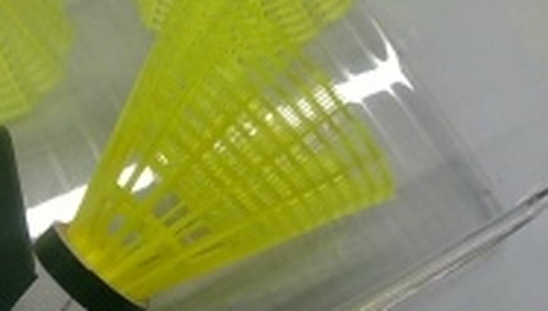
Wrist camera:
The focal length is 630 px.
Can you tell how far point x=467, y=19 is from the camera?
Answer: 0.206 m
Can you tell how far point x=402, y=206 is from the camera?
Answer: 0.174 m
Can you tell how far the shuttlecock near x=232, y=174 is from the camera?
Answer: 0.129 m
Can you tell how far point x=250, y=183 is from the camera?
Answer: 0.129 m
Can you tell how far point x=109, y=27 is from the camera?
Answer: 0.187 m
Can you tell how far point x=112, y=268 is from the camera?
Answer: 0.128 m
